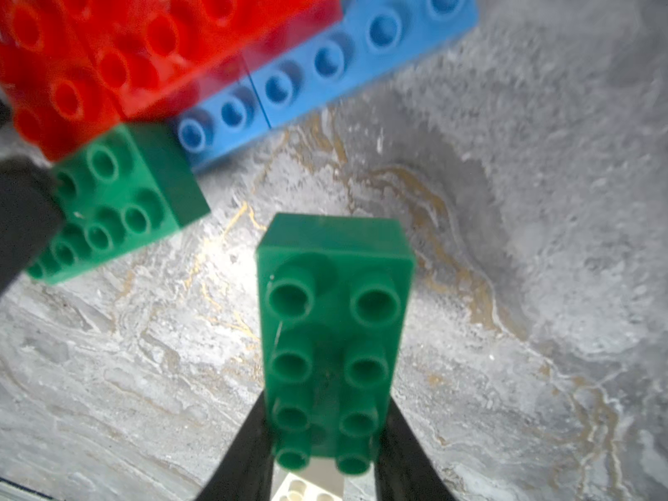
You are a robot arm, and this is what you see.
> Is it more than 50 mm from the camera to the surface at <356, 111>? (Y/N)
Y
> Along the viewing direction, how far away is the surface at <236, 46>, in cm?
6.8
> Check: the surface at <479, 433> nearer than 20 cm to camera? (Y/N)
Y
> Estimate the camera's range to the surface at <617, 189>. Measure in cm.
10.5
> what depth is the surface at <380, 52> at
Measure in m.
0.078
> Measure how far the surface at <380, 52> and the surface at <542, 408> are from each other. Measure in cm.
16.4
